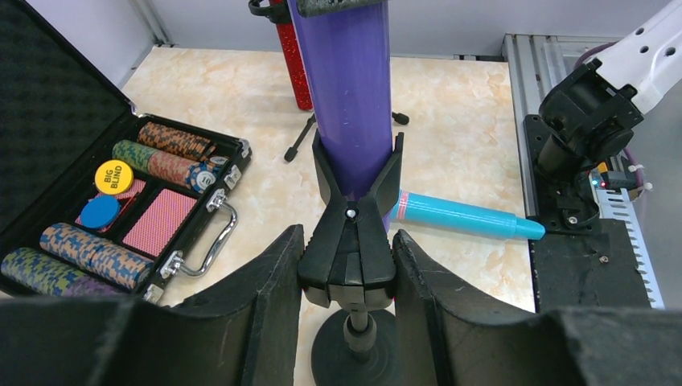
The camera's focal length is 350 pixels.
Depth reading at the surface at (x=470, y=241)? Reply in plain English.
It's roughly 43.5 cm from the lens.
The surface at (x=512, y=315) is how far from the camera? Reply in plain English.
That's 6.2 cm.
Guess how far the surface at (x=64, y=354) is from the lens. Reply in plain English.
The surface at (x=64, y=354) sits about 3.1 cm away.
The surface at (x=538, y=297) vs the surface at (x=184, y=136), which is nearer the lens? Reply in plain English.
The surface at (x=538, y=297) is in front.
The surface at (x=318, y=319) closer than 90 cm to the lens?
Yes.
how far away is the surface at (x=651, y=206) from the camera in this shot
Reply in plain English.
It's 43.7 cm away.
